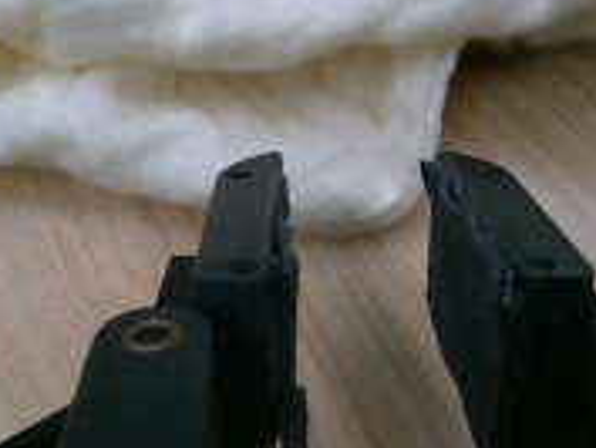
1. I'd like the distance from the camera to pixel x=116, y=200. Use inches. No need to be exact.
Somewhere near 6 inches.
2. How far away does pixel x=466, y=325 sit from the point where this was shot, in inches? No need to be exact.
Roughly 3 inches.
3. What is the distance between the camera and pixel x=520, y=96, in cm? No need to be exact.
Estimated at 14 centimetres.
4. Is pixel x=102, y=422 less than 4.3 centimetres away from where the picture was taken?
no
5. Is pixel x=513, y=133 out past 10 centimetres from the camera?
yes
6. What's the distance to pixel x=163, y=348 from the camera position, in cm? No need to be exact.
It's about 7 centimetres away.
